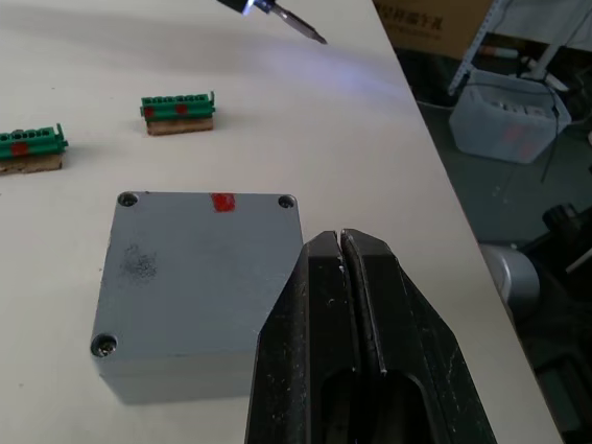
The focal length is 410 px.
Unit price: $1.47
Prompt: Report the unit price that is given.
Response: The unit price is $1.47.

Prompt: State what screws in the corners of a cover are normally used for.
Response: They are normally used to hold the cover firmly in place.

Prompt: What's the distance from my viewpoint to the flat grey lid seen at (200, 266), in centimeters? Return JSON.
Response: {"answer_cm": 16.0}

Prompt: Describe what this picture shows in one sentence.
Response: A black gripper is poised over a pale table holding a grey box with screws in its corners, two green connector-like parts and the tip of a screwdriver-like tool.

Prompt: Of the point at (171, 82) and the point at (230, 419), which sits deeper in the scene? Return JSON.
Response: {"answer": "point at (171, 82)"}

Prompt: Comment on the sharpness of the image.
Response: Slightly soft and grainy

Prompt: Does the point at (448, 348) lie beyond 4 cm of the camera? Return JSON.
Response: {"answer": true}

